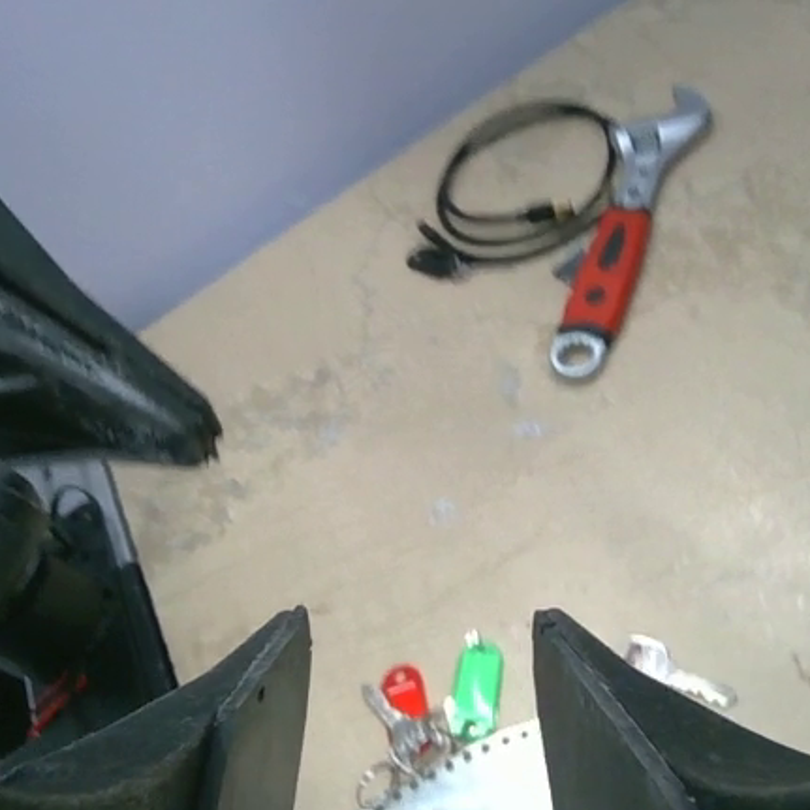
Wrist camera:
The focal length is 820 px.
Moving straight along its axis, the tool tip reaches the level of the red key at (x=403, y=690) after 12 cm.
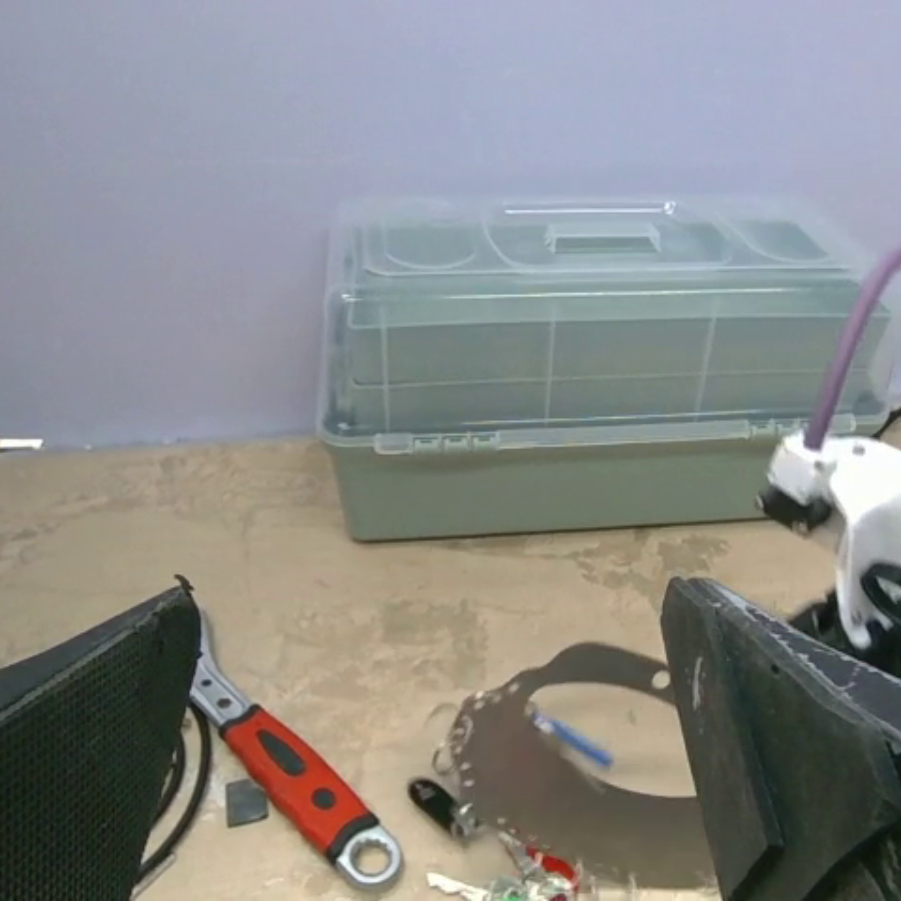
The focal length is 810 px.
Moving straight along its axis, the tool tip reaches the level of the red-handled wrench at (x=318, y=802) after 7 cm.
